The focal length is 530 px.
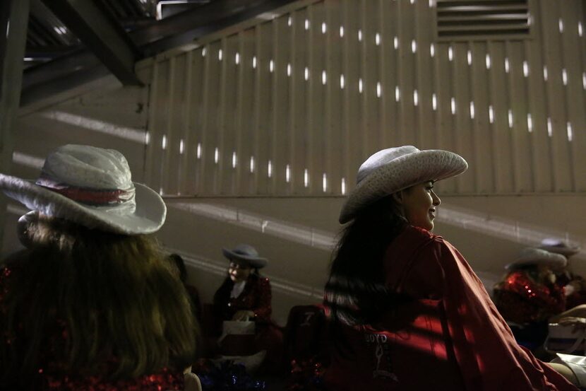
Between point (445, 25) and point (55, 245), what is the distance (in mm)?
4935

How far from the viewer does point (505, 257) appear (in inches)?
186

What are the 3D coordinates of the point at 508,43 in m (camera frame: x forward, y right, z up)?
(5.11, 2.06, 1.45)

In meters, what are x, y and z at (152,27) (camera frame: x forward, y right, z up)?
(5.42, -1.42, 1.70)

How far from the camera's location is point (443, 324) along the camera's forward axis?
1.28m

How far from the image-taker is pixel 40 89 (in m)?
5.45

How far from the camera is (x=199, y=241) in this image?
504 cm

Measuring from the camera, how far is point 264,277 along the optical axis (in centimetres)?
455

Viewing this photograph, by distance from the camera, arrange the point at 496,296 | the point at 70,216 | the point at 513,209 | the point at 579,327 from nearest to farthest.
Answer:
the point at 70,216 < the point at 579,327 < the point at 496,296 < the point at 513,209

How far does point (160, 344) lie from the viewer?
0.99 meters

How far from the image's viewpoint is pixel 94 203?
1.10 metres

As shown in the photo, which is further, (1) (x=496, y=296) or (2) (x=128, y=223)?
(1) (x=496, y=296)

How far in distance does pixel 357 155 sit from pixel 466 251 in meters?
1.31

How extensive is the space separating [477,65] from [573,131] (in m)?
1.06

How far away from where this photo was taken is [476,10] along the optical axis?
205 inches

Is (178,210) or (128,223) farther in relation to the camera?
(178,210)

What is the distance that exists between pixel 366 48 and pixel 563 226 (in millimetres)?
2441

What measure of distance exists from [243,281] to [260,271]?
22.4 inches

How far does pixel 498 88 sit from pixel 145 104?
11.3ft

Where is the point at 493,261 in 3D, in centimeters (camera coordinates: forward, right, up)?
(473, 177, -58)

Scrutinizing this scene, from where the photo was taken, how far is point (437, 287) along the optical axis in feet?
4.19

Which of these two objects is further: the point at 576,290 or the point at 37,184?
the point at 576,290

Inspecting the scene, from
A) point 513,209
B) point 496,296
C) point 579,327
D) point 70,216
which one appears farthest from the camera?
point 513,209
